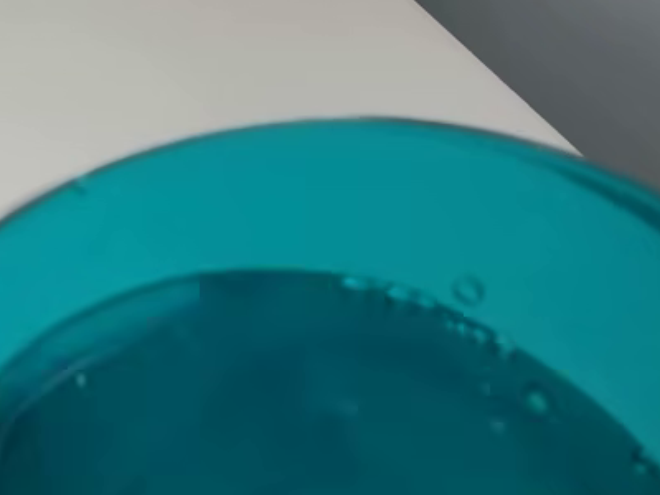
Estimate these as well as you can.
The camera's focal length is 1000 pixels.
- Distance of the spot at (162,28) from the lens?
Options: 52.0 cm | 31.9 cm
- 52.0 cm
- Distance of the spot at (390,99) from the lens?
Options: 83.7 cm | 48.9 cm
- 48.9 cm
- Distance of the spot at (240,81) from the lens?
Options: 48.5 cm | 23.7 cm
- 48.5 cm
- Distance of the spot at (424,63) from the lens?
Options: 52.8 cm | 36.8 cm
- 52.8 cm
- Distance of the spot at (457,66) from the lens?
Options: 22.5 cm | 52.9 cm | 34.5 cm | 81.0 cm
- 52.9 cm
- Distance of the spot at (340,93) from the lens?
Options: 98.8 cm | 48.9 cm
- 48.9 cm
